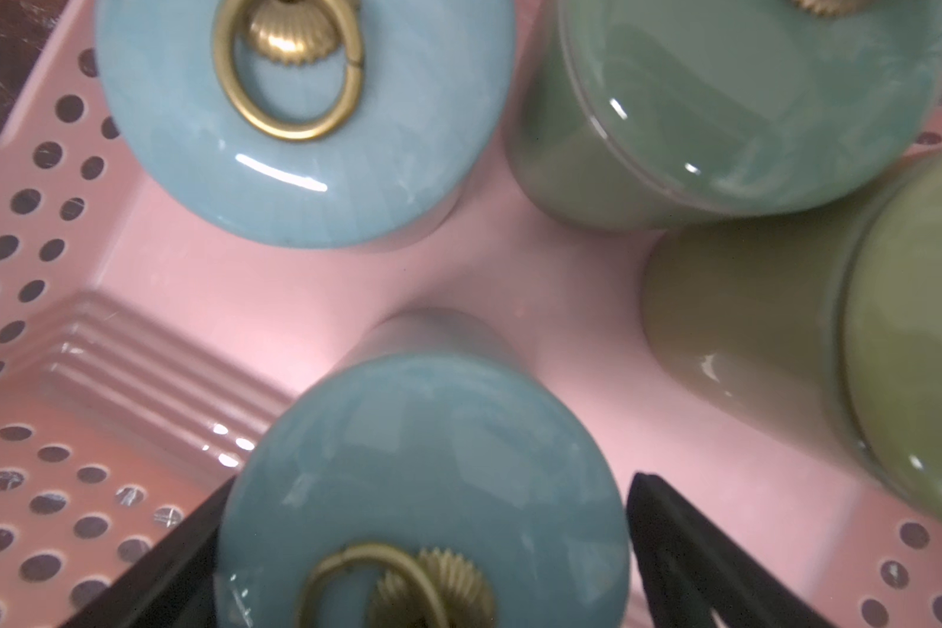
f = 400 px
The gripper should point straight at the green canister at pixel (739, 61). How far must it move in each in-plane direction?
52 mm to the right, 87 mm up.
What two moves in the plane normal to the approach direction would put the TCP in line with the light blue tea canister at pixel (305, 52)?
23 mm to the left, 88 mm up.
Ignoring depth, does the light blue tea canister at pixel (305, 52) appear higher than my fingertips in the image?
Yes.
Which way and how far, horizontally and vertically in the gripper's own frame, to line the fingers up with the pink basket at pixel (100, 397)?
138 mm to the left, 27 mm down.
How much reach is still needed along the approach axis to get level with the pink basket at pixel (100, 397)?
57 mm.
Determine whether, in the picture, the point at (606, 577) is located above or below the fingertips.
Below.
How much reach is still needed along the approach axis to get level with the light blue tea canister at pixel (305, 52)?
10 mm.
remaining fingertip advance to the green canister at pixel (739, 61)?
17 mm.
